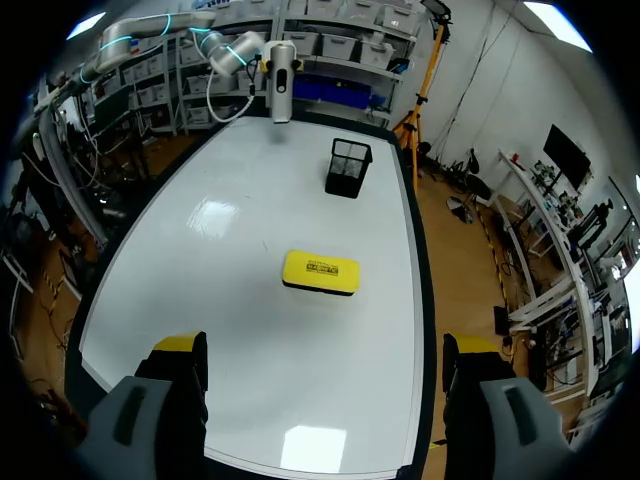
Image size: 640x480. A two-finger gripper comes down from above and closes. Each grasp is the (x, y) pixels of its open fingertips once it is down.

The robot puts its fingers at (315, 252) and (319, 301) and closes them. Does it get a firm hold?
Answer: Yes

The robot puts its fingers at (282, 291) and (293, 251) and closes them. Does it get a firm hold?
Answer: No

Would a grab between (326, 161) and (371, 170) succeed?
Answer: Yes

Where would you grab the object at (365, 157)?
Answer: [[327, 160], [370, 167]]

